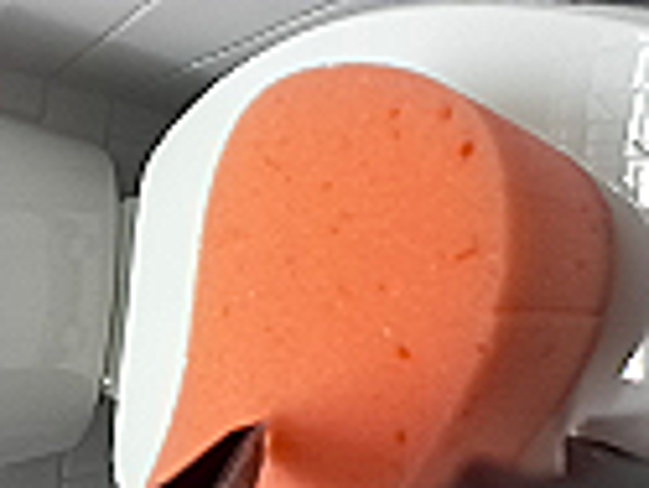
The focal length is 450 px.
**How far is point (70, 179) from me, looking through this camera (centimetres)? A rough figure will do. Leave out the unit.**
46

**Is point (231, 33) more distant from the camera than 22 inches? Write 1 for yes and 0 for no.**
0

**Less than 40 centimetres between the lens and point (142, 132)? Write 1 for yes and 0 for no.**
0

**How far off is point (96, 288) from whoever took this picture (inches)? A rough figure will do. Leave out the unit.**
18

